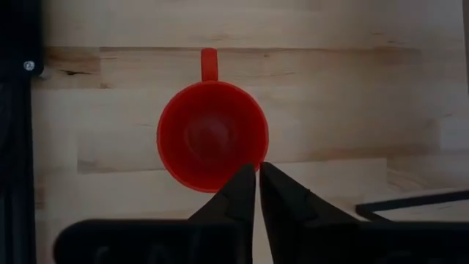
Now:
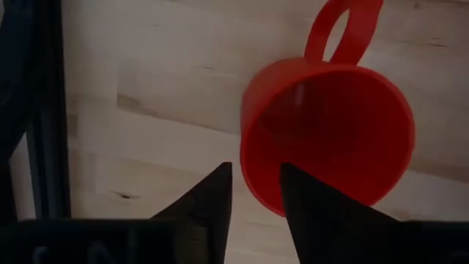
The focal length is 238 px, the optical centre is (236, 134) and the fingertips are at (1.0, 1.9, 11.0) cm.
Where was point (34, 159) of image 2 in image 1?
[2, 236]
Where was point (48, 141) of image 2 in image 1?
[17, 215]
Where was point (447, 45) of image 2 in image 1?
[295, 72]
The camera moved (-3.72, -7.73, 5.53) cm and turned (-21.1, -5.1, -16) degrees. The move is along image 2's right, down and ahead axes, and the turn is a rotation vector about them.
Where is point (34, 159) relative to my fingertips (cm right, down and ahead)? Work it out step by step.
In image 1: (2, 236)
Lens distortion: small
Corrected for the turn = (2, 236) rotated by (21.1, 5.1, 16) degrees = (42, 83)
Disparity in y = 83 − 159 = -76 px
Pixels from centre = 83 − 134 = -51 px
Depth = (focal length × move down − pixels from centre × move ahead) ÷ disparity = (238 × (-7.73) − (-51) × 5.53) ÷ (-76) = (-1839.74 − (-282.03)) ÷ (-76) = -1557.71 ÷ (-76) = 20.5 cm
Right of the camera ≈ -17.6 cm
Down from the camera ≈ 2.2 cm
From the fingertips = (right, down, depth) − fingertips = (-17.6, 2.2, 20.5) − (1.0, 1.9, 11.0) = (-18.6, 0.3, 9.5) cm
Between the fingers? no
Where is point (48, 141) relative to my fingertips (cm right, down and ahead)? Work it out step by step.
In image 1: (17, 215)
Lens distortion: small
Corrected for the turn = (17, 215) rotated by (21.1, 5.1, 16) degrees = (54, 68)
Disparity in y = 68 − 141 = -73 px
Pixels from centre = 68 − 134 = -66 px
Depth = (focal length × move down − pixels from centre × move ahead) ÷ disparity = (238 × (-7.73) − (-66) × 5.53) ÷ (-73) = (-1839.74 − (-364.98)) ÷ (-73) = -1474.76 ÷ (-73) = 20.2 cm
Right of the camera ≈ -16.1 cm
Down from the camera ≈ 0.7 cm
From the fingertips = (right, down, depth) − fingertips = (-16.1, 0.7, 20.2) − (1.0, 1.9, 11.0) = (-17.1, -1.2, 9.2) cm
Between the fingers? no
